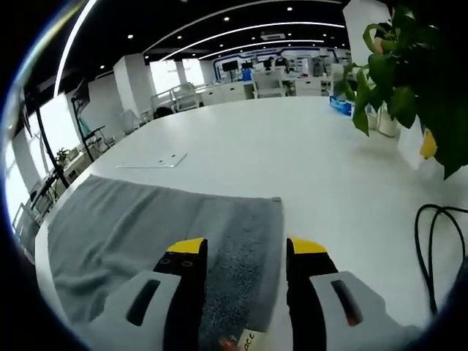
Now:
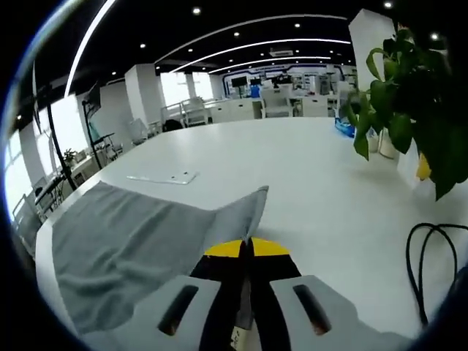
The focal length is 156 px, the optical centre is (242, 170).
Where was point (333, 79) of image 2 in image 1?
[326, 62]
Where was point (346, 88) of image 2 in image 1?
[340, 71]
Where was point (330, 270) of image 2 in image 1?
[335, 258]
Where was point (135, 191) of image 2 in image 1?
[123, 180]
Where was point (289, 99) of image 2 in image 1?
[282, 81]
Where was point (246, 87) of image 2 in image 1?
[238, 71]
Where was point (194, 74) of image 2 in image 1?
[184, 61]
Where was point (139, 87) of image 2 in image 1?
[128, 78]
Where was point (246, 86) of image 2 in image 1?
[237, 70]
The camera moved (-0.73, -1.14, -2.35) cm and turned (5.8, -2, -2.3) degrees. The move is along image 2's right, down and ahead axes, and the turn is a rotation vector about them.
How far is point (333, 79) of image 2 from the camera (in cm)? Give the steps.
Match in image 1: (326, 62)
Lens distortion: too large to triangulate
Depth ≈ 488.4 cm
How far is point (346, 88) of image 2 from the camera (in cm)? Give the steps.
Match in image 1: (340, 71)
Lens distortion: too large to triangulate
Depth ≈ 202.0 cm
